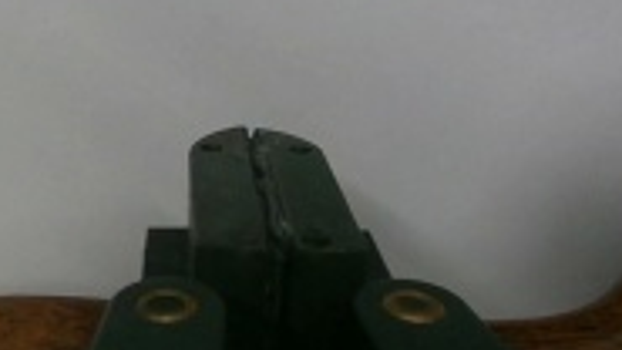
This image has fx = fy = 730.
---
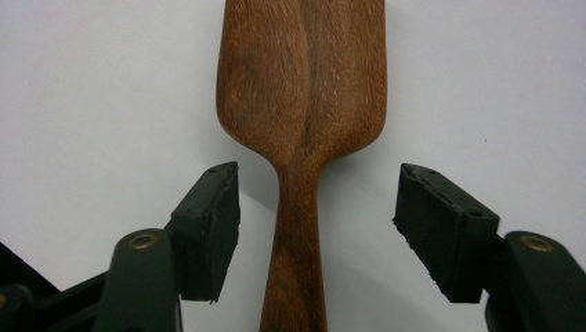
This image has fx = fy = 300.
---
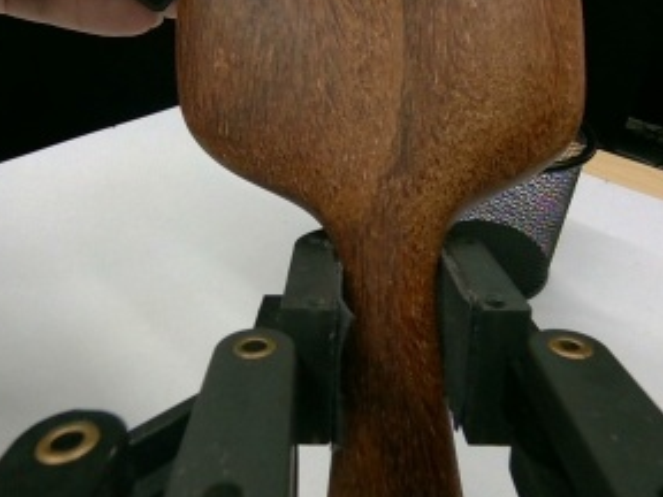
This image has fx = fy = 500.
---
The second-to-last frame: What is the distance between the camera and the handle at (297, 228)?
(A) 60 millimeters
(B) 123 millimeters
(B)
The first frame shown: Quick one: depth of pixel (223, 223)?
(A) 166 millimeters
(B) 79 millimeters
(B)
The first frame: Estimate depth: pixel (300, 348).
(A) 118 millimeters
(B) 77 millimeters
(B)
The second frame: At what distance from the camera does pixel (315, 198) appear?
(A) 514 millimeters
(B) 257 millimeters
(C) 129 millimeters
(C)
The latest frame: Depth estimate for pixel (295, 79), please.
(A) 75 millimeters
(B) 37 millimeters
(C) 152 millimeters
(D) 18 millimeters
(A)
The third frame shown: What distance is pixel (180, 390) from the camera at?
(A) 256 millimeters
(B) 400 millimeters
(A)
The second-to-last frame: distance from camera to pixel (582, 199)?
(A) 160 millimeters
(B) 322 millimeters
(A)
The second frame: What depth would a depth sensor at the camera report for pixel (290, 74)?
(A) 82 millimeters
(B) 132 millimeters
(B)
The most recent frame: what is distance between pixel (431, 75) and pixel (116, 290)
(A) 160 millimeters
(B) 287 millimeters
(B)
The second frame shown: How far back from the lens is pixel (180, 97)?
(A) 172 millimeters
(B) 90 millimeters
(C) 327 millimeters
(A)
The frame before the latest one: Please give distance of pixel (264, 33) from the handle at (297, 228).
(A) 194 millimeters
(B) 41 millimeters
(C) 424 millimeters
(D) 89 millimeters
(D)
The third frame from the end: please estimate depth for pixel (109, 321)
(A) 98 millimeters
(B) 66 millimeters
(B)
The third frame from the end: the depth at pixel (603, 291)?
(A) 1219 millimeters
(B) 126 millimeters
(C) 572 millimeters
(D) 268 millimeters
(B)
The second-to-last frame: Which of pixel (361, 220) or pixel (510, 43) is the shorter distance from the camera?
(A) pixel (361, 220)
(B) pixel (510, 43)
(A)
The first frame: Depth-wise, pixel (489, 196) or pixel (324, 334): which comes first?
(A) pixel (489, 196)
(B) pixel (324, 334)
(B)
